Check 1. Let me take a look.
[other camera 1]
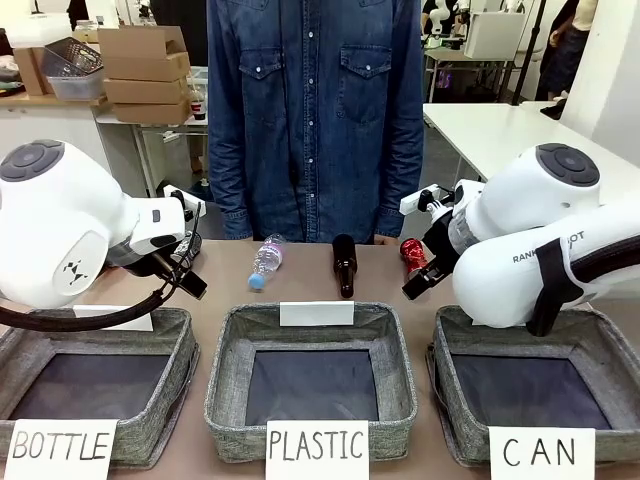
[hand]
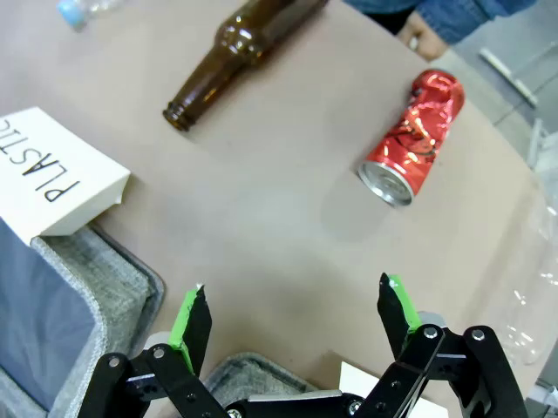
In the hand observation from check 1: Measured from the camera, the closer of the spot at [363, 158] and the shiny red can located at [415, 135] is the shiny red can located at [415, 135].
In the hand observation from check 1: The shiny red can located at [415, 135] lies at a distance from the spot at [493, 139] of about 15 cm.
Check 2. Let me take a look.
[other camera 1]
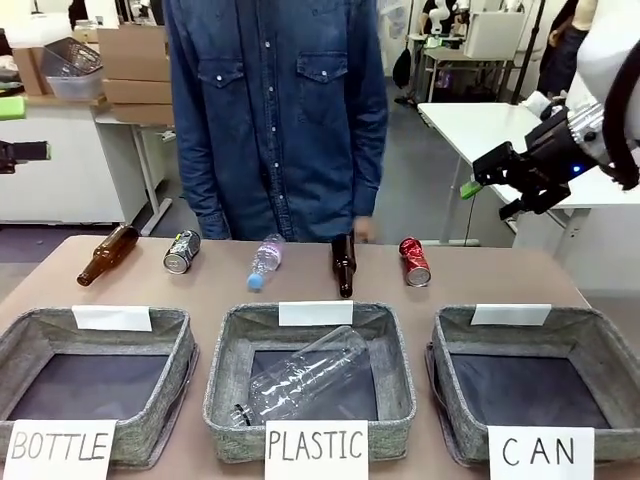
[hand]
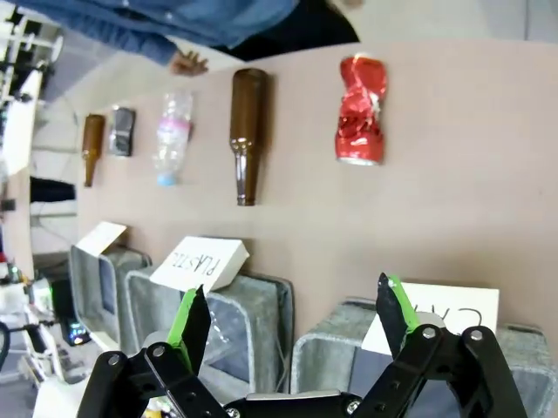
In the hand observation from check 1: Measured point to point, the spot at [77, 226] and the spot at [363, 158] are 23 cm apart.
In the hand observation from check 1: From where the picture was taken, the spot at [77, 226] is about 18 cm away.
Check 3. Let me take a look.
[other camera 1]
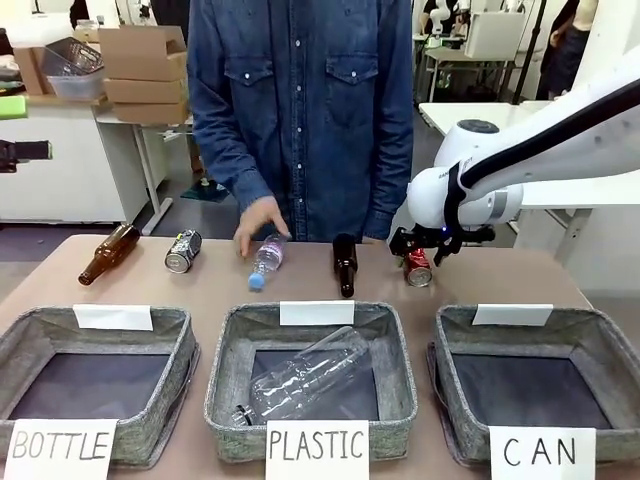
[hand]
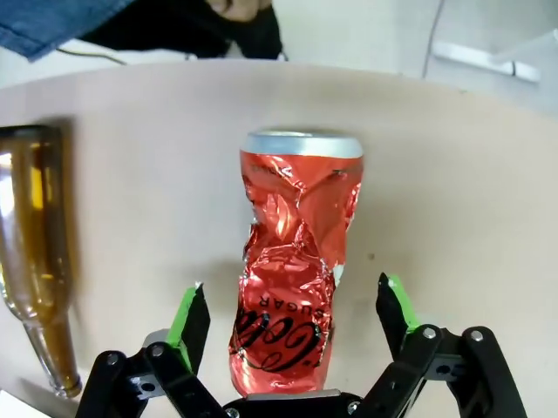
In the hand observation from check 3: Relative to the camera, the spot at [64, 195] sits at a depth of 17 cm.
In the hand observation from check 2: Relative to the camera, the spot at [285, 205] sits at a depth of 44 cm.
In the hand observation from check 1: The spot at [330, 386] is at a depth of 24 cm.
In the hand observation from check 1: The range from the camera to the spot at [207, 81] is 22 cm.
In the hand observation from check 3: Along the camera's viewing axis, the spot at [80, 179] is 17 cm out.
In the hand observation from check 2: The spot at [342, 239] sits 40 cm from the camera.
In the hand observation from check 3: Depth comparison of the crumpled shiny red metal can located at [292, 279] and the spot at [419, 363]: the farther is the crumpled shiny red metal can located at [292, 279].
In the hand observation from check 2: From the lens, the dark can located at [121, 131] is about 62 cm away.
